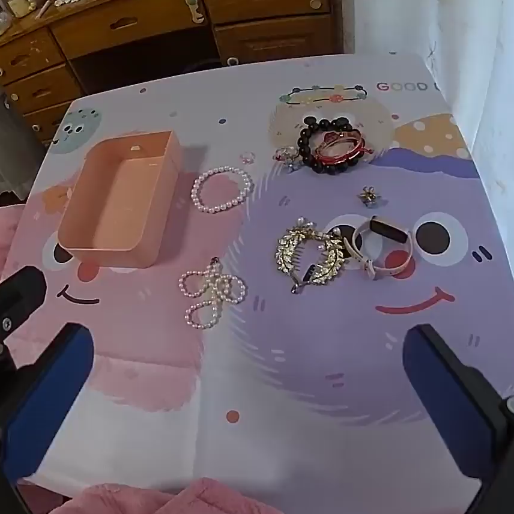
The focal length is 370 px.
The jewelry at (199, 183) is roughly 7.6 cm across.
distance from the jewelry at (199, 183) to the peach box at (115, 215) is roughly 12.0 cm
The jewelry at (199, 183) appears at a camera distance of 46.4 cm.
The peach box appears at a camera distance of 46.5 cm.
